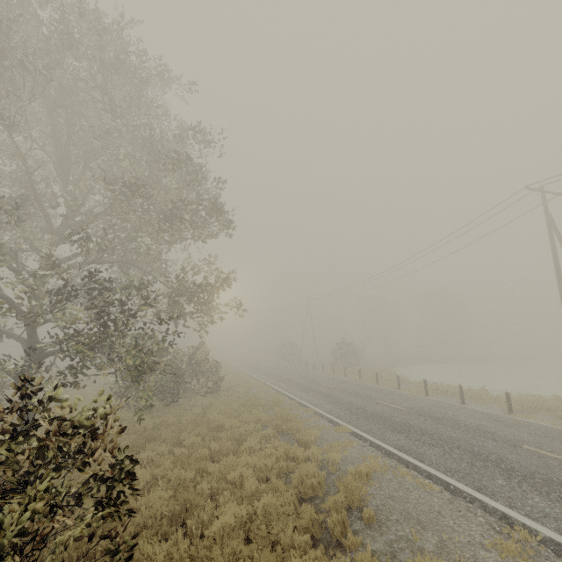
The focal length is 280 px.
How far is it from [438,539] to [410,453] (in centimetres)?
364

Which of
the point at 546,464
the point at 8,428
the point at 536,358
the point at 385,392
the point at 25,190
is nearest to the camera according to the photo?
the point at 8,428

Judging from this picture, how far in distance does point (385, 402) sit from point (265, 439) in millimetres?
7506

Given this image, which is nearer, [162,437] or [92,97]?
[162,437]

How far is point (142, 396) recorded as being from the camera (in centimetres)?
892

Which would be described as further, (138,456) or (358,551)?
(138,456)

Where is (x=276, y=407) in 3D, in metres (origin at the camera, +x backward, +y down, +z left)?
(-15.24, 6.84, 0.26)

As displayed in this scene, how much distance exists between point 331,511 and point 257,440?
5.02 meters

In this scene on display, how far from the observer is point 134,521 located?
18.0 feet

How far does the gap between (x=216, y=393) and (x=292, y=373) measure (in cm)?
1231

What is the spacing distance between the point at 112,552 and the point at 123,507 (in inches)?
115

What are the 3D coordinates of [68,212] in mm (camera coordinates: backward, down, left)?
(-13266, -3254, 10053)

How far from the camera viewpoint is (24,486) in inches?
146

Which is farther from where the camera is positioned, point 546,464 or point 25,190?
point 25,190

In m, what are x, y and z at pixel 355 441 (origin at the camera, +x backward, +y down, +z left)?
(-10.16, 5.80, -2.68)

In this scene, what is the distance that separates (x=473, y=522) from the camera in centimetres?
560

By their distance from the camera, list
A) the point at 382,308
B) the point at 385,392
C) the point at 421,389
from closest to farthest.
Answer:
the point at 385,392, the point at 421,389, the point at 382,308

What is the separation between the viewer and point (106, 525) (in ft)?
18.4

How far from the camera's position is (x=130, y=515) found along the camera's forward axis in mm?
3957

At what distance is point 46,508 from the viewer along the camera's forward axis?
3102 mm

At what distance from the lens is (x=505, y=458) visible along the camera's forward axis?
7.82 metres
